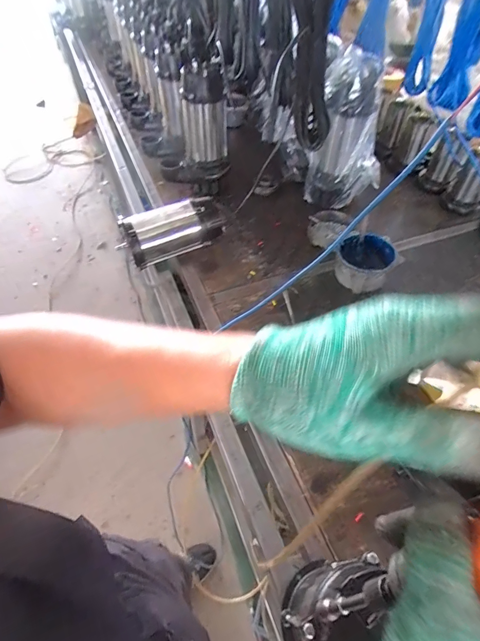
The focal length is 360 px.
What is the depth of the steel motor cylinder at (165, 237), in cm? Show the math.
Opposite edges: (124, 246), (221, 213)
True size ≈ 27.5 cm
Size in pixels = sqrt((221 - 124)^2 + (246 - 213)^2) = 102 px
Depth = focal length * true size / size in pixels = 360 * 27.5 / 102 = 97.1 cm
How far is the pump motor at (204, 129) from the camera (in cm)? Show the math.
Opposite edges: (203, 66), (209, 181)
True size ≈ 34.1 cm
Size in pixels = sqrt((209 - 203)^2 + (181 - 66)^2) = 115 px
Depth = focal length * true size / size in pixels = 360 * 34.1 / 115 = 106.7 cm
